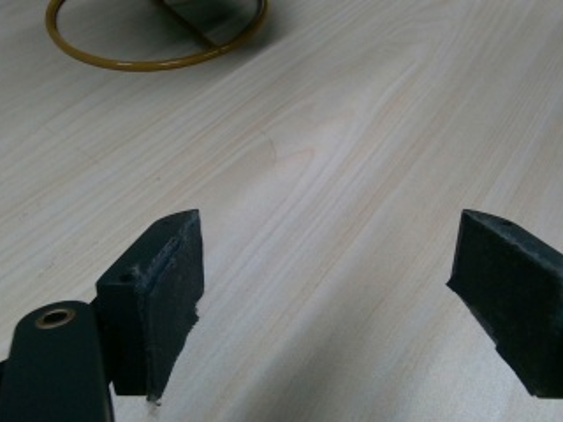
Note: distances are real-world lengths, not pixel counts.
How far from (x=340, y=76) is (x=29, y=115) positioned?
190 mm

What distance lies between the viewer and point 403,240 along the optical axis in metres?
0.180

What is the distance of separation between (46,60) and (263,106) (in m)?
0.150

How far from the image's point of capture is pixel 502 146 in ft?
0.703

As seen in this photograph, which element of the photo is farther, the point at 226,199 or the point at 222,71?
the point at 222,71

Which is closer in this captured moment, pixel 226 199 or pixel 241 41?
pixel 226 199

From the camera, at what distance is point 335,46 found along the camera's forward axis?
268mm

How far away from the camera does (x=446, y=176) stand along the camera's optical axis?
0.660 ft

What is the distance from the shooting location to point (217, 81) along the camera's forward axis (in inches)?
9.65

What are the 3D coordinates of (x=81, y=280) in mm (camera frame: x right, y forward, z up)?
(-87, 168, -30)

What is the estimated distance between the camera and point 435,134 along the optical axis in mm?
219

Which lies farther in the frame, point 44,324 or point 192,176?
point 192,176

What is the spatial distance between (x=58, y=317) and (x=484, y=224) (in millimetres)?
90

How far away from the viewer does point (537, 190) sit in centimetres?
19.6

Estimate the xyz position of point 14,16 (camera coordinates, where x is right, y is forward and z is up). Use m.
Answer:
(-0.195, 0.286, 0.143)

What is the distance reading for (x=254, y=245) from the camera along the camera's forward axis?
178 mm

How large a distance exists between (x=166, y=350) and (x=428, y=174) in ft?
0.552
